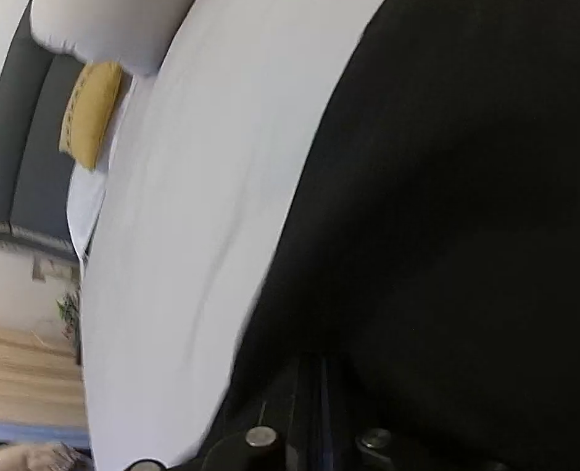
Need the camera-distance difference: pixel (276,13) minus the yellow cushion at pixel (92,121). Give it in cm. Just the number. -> -88.5
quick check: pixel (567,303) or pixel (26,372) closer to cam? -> pixel (567,303)
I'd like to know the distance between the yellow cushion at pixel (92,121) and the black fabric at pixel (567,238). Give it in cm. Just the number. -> 135.5
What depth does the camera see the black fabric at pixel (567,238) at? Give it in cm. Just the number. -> 8.2
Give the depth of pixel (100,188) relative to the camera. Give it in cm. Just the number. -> 124.4
